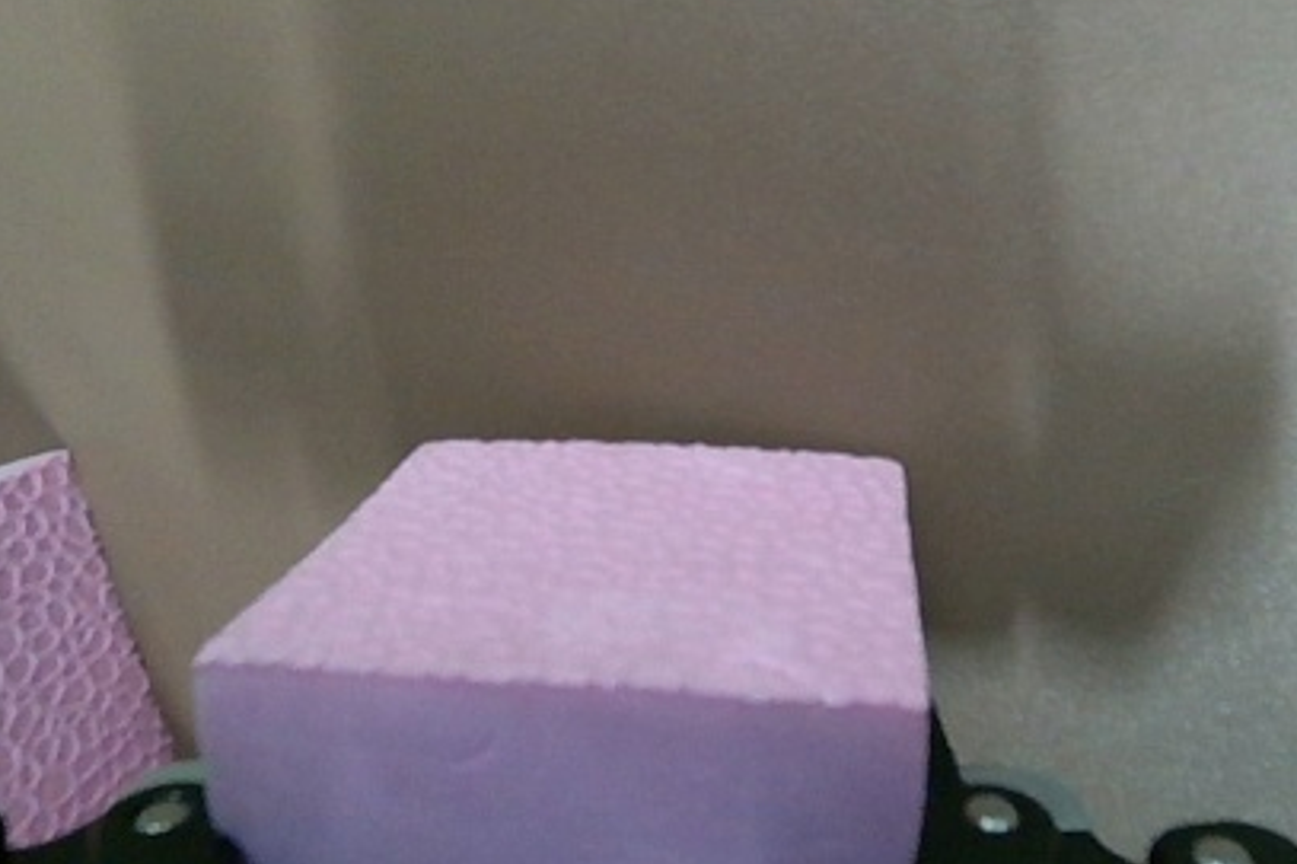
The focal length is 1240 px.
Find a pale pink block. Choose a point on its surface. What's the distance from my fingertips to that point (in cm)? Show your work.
Where the fingertips would meet: at (636, 736), depth: about 16.4 cm
Pale pink block: at (565, 741), depth: about 9.6 cm
Forward = object depth - fingertip depth = 9.6 - 16.4 = -6.8 cm
Right of the fingertips: about -0.1 cm
Down from the fingertips: about -2.6 cm
Distance = sqrt(forward^2 + right^2 + down^2) = sqrt((-6.8)^2 + (-0.1)^2 + (-2.6)^2) = 7.3 cm
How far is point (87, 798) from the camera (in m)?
0.178
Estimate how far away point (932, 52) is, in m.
0.141
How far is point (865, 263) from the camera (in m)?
0.147
